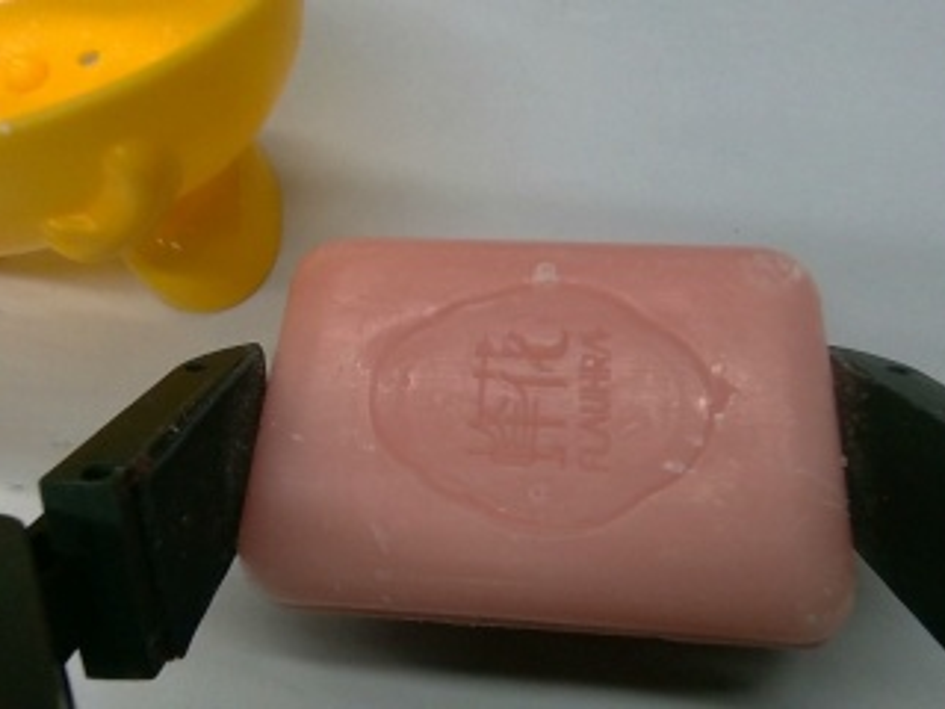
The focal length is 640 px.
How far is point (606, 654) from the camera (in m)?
0.089
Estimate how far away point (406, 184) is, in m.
0.130
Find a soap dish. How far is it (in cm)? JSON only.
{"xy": [48, 134], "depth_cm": 7.2}
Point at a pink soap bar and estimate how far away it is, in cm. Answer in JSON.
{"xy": [547, 444], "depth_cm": 7.6}
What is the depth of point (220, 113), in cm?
8.5
